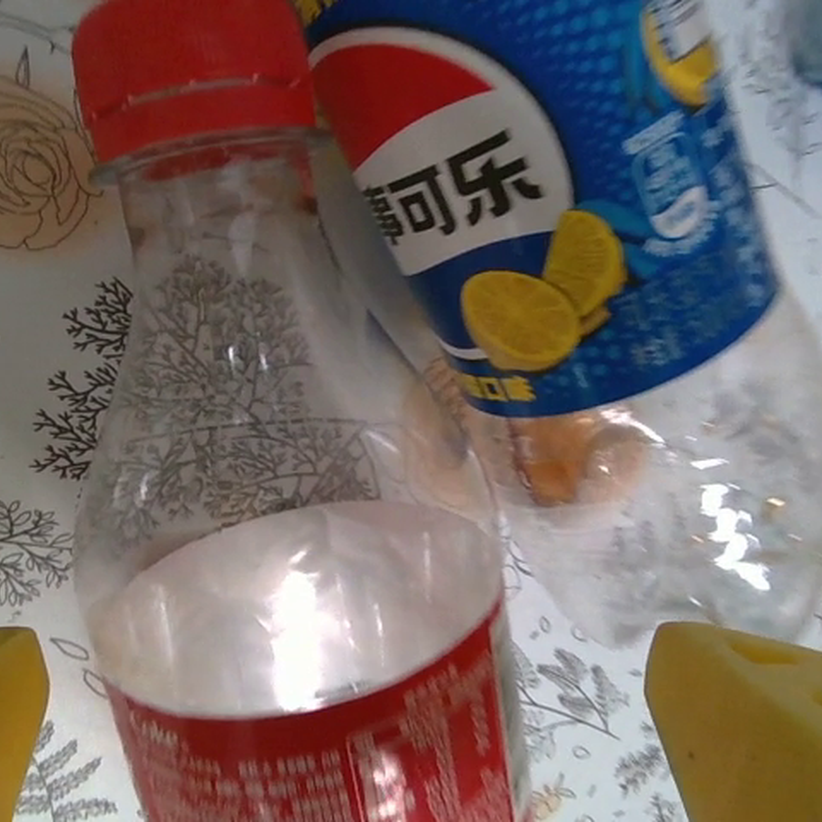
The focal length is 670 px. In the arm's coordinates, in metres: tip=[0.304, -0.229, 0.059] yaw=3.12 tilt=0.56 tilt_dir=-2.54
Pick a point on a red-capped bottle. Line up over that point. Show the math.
Red-capped bottle: at (293, 581)
Spot straight below the gripper: (345, 656)
Error right in the picture ~ -0.012 m
Error up in the picture ~ 0.017 m
Picture right, in the arm's axes = (cos(yaw), sin(yaw)) = (cos(3.12), sin(3.12)) = (-1.000, 0.022)
Picture up, in the arm's axes = (-sin(yaw), cos(yaw)) = (-0.022, -1.000)
Move = error right * picture right + error up * picture up = -0.012 * (-1.000, 0.022) + 0.017 * (-0.022, -1.000) = (0.012, -0.017) m
Target = tip + move = (0.304, -0.229) + (0.012, -0.017) = (0.316, -0.246) m
Distance to move = sqrt(0.012**2 + (-0.017)**2) = 0.021 m
Lined up before moving (within 0.02 m)? 0.021 >= 0.02, so no
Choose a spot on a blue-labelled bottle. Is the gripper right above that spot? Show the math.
Blue-labelled bottle: at (583, 240)
Spot straight below the gripper: (345, 656)
Error right in the picture ~ 0.031 m
Error up in the picture ~ 0.057 m
Picture right, in the arm's axes = (cos(yaw), sin(yaw)) = (cos(3.12), sin(3.12)) = (-1.000, 0.022)
Picture up, in the arm's axes = (-sin(yaw), cos(yaw)) = (-0.022, -1.000)
Move = error right * picture right + error up * picture up = 0.031 * (-1.000, 0.022) + 0.057 * (-0.022, -1.000) = (-0.032, -0.056) m
Target = tip + move = (0.304, -0.229) + (-0.032, -0.056) = (0.272, -0.285) m
Distance to move = sqrt((-0.032)**2 + (-0.056)**2) = 0.064 m
Lined up (within 0.02 m)? 0.064 >= 0.02, so no
